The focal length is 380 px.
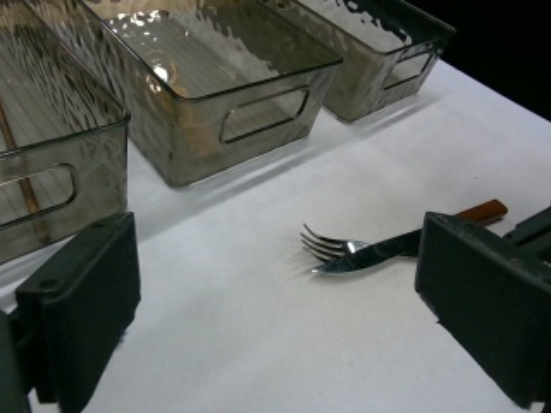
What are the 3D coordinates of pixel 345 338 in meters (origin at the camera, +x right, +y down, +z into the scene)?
(0.041, 0.078, 0.223)

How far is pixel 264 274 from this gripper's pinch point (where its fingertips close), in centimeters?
12.9

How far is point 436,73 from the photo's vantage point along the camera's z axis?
51.9cm

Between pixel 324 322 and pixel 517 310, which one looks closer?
pixel 517 310

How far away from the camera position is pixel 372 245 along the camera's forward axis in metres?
0.273

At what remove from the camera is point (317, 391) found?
198 mm

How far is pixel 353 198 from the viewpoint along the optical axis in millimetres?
308

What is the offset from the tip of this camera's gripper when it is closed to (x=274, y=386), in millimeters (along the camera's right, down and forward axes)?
(-2, 86, 80)

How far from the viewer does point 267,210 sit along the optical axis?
0.901ft

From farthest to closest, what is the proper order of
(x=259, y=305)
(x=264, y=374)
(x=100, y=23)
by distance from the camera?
(x=100, y=23)
(x=259, y=305)
(x=264, y=374)

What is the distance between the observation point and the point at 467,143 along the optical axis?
1.362 ft

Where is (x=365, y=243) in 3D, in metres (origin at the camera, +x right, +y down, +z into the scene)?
(0.065, 0.027, 0.277)

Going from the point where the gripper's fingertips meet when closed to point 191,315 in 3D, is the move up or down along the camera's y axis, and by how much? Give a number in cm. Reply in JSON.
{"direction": "down", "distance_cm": 5.4}

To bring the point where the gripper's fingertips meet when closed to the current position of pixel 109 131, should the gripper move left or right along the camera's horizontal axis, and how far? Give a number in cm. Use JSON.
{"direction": "left", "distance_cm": 8.4}

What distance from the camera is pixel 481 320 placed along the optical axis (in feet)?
0.263

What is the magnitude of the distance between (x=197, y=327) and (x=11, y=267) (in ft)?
0.353

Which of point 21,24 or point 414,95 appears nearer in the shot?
point 21,24

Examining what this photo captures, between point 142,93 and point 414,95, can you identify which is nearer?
point 142,93

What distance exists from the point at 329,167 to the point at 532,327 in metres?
0.262

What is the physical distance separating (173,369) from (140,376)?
1.6 cm

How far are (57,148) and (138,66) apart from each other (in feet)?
0.291

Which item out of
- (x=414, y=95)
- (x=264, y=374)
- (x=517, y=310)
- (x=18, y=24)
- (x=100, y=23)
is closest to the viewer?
(x=517, y=310)

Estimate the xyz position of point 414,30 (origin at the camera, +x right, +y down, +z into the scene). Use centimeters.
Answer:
(15.9, -20.4, 44.2)

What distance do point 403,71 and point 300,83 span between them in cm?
16.3

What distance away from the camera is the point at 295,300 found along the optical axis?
231 mm

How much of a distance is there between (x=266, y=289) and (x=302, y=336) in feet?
0.113

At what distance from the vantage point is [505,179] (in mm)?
386
